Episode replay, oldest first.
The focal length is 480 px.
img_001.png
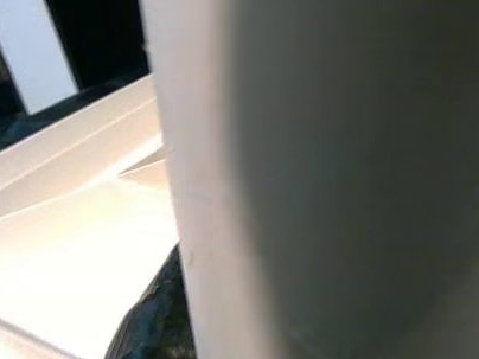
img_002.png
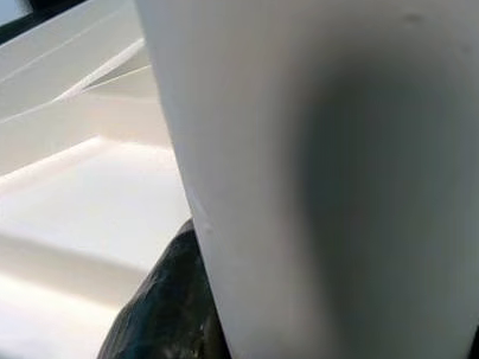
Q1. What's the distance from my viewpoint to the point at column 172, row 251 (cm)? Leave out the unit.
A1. 7

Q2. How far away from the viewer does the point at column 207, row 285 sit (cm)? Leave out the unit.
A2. 7

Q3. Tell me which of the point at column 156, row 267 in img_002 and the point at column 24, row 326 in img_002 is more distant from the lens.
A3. point at column 24, row 326 in img_002

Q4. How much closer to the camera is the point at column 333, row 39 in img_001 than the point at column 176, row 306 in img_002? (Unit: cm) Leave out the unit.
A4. 2

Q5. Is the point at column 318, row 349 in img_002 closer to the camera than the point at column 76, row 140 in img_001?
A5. yes

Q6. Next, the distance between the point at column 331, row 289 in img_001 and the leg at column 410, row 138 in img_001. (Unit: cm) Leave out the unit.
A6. 2

